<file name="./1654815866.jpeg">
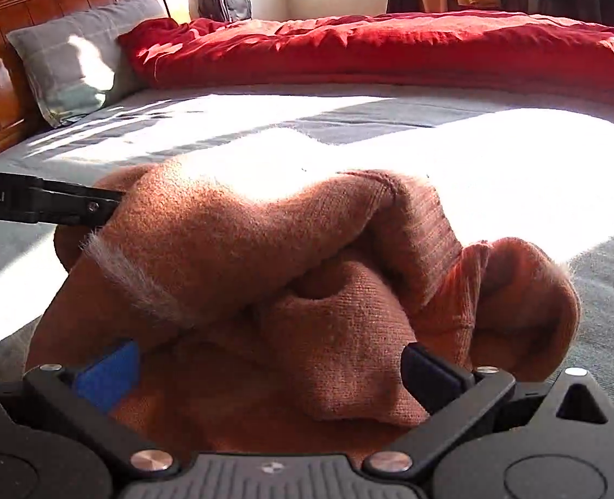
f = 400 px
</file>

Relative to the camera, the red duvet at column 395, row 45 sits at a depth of 762 millimetres.
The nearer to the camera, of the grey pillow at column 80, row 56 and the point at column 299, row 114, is the point at column 299, row 114.
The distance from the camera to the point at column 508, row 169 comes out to 424 millimetres.
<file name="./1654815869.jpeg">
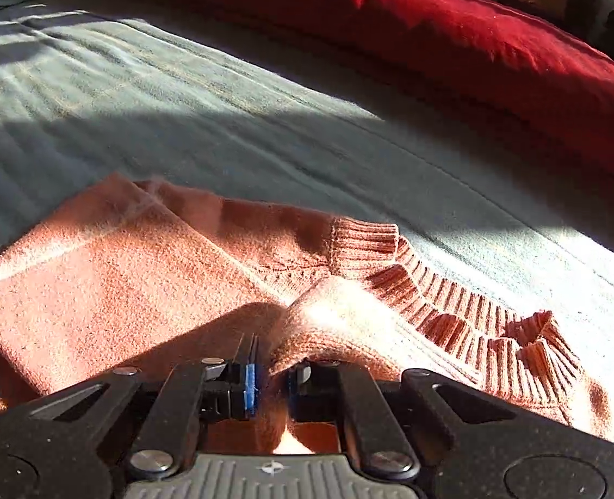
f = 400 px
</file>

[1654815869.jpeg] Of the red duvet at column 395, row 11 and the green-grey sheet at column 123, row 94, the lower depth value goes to the green-grey sheet.
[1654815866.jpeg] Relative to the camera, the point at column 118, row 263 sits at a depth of 147 millimetres.
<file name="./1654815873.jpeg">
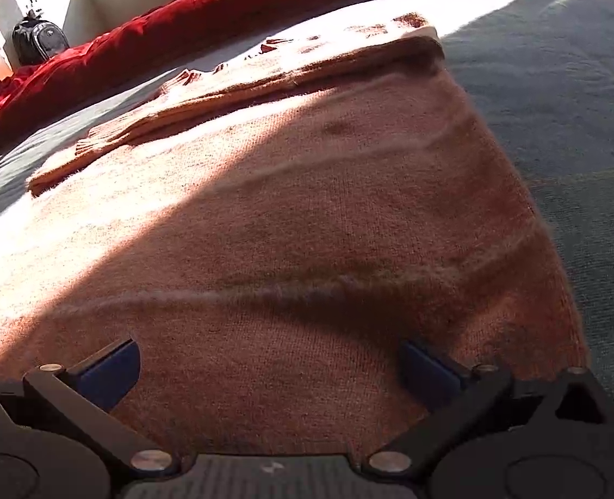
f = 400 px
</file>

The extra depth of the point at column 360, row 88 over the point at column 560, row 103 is 64 millimetres.
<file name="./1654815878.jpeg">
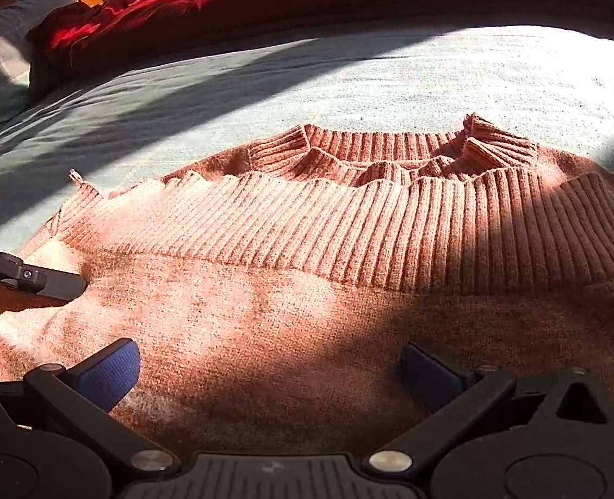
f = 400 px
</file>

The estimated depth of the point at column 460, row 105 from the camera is 316 millimetres.
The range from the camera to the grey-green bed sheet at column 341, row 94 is 388 millimetres.
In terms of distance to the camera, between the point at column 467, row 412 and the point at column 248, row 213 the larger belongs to the point at column 248, row 213.
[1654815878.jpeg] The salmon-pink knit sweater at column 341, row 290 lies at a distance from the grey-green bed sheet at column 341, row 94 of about 281 millimetres.
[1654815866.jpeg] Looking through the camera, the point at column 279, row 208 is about 161 millimetres away.
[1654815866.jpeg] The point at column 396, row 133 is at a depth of 554 millimetres.
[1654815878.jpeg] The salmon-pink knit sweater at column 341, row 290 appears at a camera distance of 168 millimetres.
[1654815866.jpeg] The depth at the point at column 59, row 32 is 962 millimetres.
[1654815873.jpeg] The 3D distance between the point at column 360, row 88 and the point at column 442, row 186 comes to 142 millimetres.
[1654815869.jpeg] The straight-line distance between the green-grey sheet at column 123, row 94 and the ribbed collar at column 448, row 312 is 377 millimetres.
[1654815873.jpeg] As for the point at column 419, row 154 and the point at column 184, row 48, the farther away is the point at column 184, row 48.
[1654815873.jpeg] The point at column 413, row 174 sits 202 millimetres from the camera.
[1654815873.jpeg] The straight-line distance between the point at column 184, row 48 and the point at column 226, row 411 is 838 millimetres.
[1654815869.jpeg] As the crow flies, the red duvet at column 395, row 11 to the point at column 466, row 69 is 126 millimetres.
